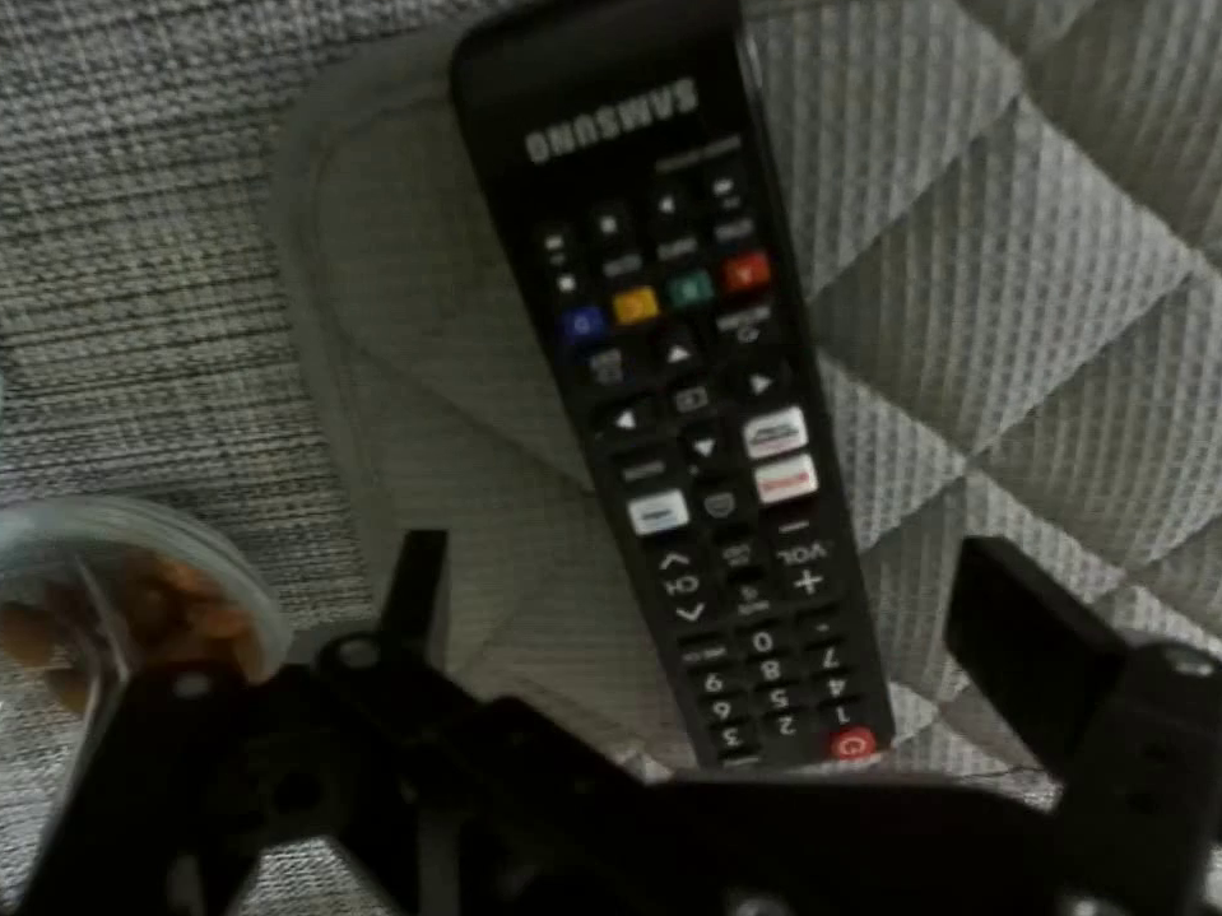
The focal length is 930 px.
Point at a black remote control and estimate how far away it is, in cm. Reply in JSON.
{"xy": [600, 83], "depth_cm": 13.5}
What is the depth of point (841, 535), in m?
0.173
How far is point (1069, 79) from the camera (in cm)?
15.1
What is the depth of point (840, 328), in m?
0.175
